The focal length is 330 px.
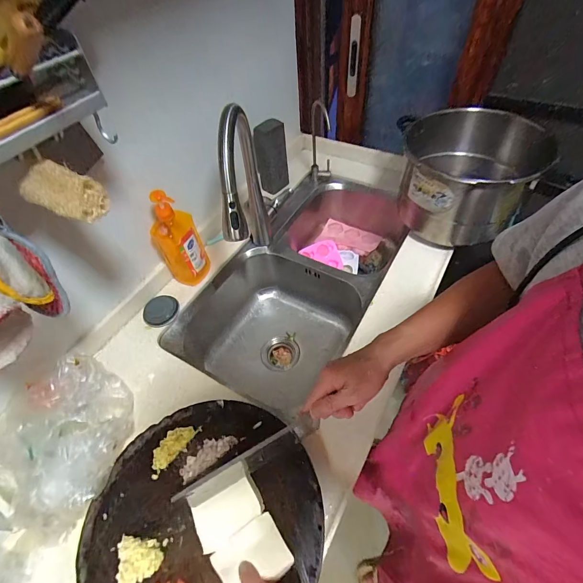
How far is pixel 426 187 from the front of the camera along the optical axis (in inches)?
28.85

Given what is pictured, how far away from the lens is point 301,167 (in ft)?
4.088

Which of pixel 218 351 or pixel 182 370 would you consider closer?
pixel 182 370

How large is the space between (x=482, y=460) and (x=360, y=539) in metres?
1.174

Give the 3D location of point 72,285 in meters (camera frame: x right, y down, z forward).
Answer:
(-0.458, -0.013, 0.686)

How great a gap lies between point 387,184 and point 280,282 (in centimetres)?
47.6

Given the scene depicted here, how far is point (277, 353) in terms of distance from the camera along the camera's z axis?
3.233 feet

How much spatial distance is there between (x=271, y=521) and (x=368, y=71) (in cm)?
127.3

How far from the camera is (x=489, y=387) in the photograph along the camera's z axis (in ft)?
0.941

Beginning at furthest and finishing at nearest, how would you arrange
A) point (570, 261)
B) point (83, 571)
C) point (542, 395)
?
point (83, 571), point (570, 261), point (542, 395)

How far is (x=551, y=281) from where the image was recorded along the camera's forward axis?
9.85 inches

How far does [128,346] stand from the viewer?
764 millimetres

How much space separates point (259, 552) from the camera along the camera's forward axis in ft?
1.474

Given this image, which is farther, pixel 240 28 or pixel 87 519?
pixel 240 28

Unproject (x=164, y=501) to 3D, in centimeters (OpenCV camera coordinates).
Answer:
(-20.1, 33.5, 52.1)

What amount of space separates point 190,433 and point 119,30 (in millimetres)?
648

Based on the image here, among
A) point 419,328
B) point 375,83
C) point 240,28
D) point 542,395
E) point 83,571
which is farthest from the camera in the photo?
point 375,83

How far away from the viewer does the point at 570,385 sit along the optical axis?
0.195m

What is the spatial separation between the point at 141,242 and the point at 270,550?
2.179ft

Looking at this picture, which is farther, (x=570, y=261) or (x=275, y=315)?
(x=275, y=315)

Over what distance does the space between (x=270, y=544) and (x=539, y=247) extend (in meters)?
0.498

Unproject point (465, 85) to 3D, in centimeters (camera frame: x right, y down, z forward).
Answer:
(43.2, -51.3, 81.6)

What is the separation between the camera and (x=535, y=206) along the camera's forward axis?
2.397 ft
